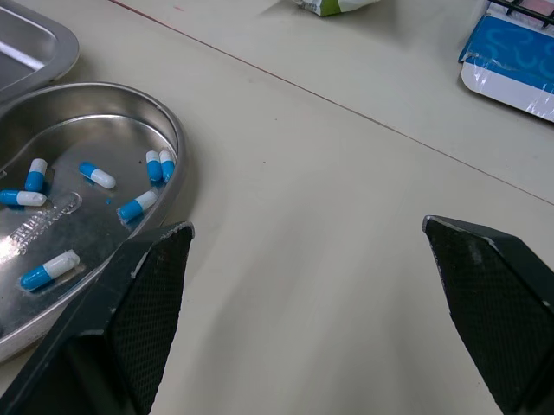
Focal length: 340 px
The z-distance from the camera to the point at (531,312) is 6cm.
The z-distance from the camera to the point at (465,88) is 29cm.
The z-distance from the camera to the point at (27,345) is 12cm.
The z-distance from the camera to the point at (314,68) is 28cm.
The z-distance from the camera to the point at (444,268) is 9cm.
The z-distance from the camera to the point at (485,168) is 23cm.
